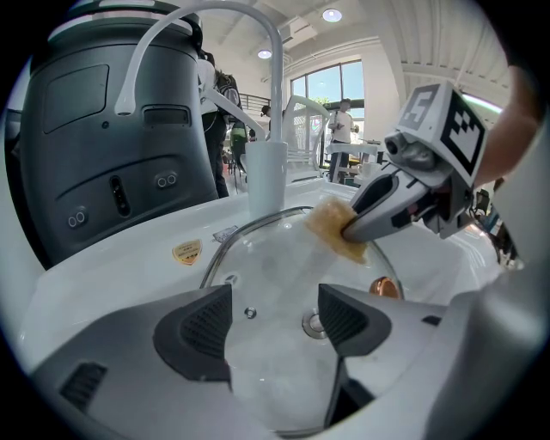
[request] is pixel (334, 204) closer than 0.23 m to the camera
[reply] Yes.
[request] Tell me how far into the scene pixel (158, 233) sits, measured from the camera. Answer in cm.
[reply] About 14.1 cm.
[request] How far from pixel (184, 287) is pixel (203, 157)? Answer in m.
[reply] ~0.368 m
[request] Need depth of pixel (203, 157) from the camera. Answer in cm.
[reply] Looks like 33.4 cm.
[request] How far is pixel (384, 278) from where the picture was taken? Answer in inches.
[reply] 3.6 in from the camera.
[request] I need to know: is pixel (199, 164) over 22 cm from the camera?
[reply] Yes.
